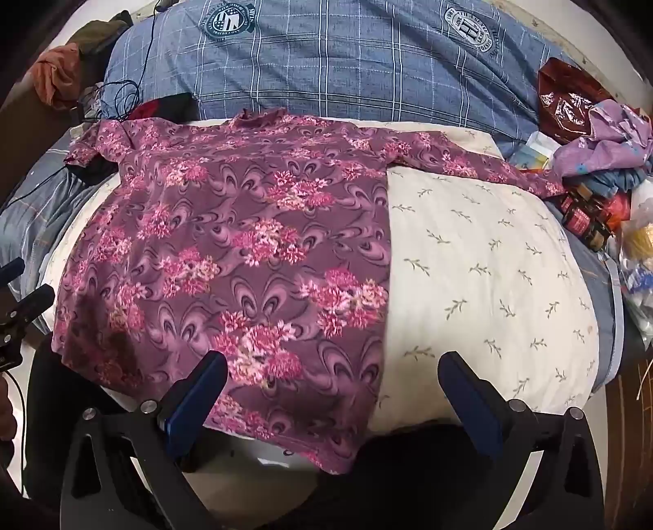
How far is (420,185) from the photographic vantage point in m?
0.270

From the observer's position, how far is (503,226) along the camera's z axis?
0.236m

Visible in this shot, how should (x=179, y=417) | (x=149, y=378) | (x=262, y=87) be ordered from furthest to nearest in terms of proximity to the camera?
(x=262, y=87) → (x=149, y=378) → (x=179, y=417)

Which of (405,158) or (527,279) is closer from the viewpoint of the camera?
(527,279)

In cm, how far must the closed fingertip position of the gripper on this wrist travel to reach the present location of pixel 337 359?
3.9

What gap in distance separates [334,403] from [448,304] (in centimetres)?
11.8

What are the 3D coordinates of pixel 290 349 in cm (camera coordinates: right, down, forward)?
(-2.8, 5.0, 16.7)

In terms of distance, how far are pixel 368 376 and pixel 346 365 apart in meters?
0.018

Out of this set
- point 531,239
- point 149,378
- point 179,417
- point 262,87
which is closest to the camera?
point 179,417

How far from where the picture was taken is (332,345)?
0.557ft

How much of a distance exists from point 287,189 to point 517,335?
272 mm

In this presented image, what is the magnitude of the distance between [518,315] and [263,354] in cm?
22.1

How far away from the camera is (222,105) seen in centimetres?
41.9

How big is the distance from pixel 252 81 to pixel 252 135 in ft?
0.540

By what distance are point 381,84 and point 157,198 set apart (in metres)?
0.436

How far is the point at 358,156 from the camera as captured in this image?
0.298 meters

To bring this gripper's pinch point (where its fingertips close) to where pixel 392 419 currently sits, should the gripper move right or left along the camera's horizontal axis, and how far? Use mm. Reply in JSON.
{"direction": "right", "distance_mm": 44}

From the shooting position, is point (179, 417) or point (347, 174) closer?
point (179, 417)

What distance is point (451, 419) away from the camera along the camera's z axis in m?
0.156

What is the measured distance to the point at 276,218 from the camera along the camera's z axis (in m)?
0.232

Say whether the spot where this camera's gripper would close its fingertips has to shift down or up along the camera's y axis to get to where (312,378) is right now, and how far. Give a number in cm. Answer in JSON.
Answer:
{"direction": "down", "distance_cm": 3.1}

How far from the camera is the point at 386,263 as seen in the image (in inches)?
8.04

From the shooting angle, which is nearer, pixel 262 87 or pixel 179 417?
pixel 179 417

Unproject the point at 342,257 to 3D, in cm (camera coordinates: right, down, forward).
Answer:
(1.0, -1.7, 20.8)

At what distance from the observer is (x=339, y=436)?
15.1cm

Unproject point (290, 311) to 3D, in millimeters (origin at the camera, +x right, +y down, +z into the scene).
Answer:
(-30, 25, 184)

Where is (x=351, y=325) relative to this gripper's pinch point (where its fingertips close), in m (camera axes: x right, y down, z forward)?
(0.014, -0.002, 0.048)
